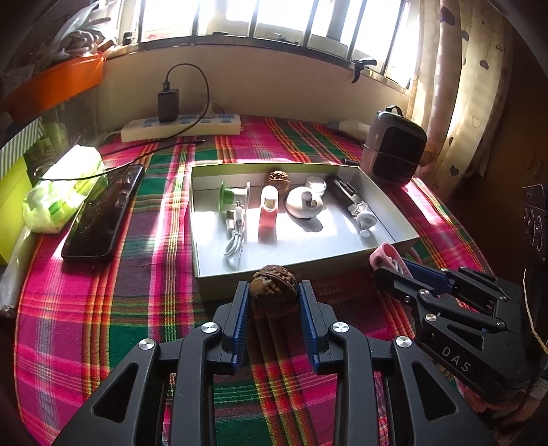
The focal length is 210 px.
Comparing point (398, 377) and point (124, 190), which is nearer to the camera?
point (398, 377)

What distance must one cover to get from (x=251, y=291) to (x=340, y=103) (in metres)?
0.605

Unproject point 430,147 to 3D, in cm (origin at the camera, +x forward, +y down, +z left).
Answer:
(40.5, -22.3, -40.8)

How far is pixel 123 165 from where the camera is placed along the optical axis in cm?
23.2

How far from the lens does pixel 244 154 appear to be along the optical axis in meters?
0.325

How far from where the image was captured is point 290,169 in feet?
0.863

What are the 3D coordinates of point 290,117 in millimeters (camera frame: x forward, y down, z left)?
(520, -320, -48)

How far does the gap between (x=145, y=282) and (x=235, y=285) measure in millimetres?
83

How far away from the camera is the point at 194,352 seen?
0.206 feet

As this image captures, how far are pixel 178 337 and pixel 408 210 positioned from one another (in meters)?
0.376

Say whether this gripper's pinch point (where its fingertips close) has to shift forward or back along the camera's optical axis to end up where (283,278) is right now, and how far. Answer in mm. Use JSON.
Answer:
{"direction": "back", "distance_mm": 20}

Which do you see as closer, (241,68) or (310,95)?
(241,68)

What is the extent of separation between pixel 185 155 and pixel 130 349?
0.285 meters

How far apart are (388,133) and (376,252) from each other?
0.236 metres

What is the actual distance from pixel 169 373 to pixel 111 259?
0.500ft

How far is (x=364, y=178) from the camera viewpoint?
0.285 meters

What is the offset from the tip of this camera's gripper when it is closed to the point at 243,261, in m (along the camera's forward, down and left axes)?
(0.056, -0.009, 0.027)

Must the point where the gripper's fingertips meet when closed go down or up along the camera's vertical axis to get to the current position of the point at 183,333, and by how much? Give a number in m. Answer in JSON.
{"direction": "down", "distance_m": 0.040}

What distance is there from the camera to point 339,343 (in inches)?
2.84

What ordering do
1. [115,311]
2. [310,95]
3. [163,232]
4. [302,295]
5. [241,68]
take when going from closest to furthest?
[302,295], [115,311], [163,232], [241,68], [310,95]

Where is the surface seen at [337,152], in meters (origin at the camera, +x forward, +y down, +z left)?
(0.420, -0.176, -0.139)

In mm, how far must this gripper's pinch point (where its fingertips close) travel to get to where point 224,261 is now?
68

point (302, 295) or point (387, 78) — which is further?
point (387, 78)

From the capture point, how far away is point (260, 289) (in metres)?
0.106

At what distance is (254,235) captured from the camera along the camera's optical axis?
21.0 centimetres

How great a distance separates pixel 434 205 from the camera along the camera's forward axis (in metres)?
0.361

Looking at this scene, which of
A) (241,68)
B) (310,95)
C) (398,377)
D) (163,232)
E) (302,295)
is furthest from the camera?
(310,95)
